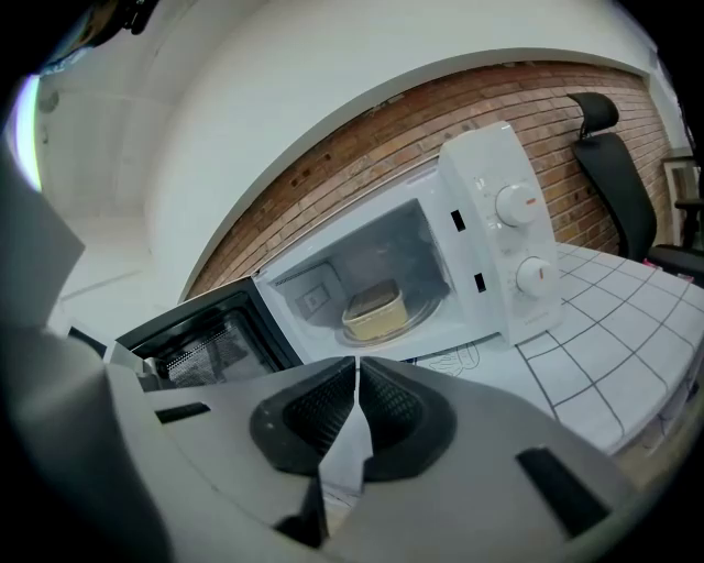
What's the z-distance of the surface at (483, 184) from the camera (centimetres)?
Approximately 11.7 centimetres.

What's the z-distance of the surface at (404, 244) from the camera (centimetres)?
Approximately 43.8 centimetres.

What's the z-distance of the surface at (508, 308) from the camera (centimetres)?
Approximately 14.1 centimetres.

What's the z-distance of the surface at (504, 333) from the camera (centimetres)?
Approximately 16.0 centimetres.

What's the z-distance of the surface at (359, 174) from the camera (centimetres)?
Approximately 59.3 centimetres.

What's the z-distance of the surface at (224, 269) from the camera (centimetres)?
Approximately 105.4 centimetres.

